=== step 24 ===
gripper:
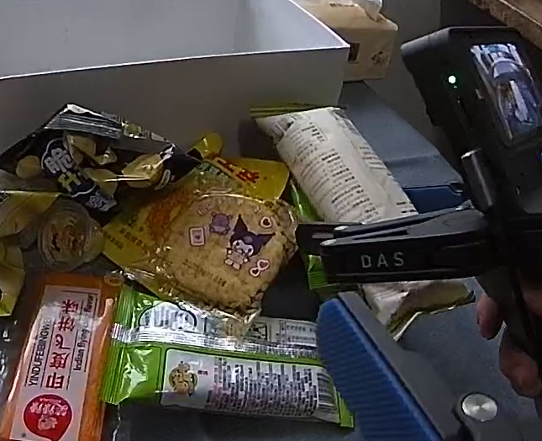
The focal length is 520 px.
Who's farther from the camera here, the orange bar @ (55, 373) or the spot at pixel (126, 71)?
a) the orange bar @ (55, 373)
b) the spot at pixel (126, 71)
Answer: b
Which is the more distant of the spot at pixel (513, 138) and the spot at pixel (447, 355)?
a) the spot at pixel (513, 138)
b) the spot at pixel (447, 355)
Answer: b
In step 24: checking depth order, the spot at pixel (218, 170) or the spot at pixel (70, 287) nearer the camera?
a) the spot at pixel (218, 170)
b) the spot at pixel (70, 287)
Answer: b
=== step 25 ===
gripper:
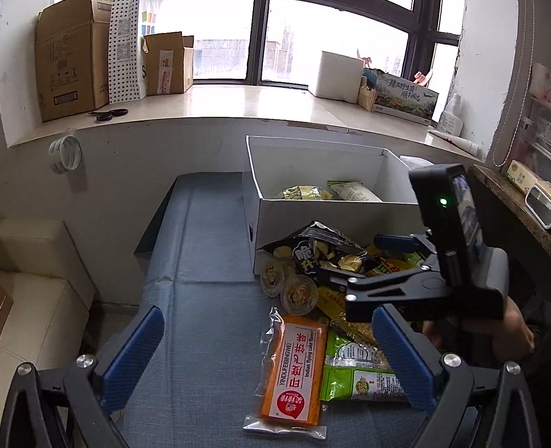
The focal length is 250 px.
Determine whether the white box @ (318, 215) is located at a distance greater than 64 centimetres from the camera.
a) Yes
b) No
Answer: b
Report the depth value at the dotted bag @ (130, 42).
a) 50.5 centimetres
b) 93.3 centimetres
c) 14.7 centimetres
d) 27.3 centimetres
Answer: a
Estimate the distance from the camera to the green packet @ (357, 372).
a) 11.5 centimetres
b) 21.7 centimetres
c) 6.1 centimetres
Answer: b
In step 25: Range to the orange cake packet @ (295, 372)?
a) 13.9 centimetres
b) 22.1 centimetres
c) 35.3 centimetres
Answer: b
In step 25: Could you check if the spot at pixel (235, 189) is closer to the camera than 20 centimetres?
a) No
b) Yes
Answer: a
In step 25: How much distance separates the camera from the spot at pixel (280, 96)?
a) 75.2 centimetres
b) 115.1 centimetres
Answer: a
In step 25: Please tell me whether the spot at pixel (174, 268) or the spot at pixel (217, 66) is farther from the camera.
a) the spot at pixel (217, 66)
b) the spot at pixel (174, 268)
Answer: a
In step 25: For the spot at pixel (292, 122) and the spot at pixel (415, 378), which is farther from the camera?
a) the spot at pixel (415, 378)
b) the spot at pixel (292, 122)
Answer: b
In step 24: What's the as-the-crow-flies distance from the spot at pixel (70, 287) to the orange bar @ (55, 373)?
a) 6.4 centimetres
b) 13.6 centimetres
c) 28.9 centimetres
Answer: a
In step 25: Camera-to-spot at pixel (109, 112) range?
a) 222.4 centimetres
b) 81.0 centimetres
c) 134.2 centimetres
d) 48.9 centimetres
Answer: d
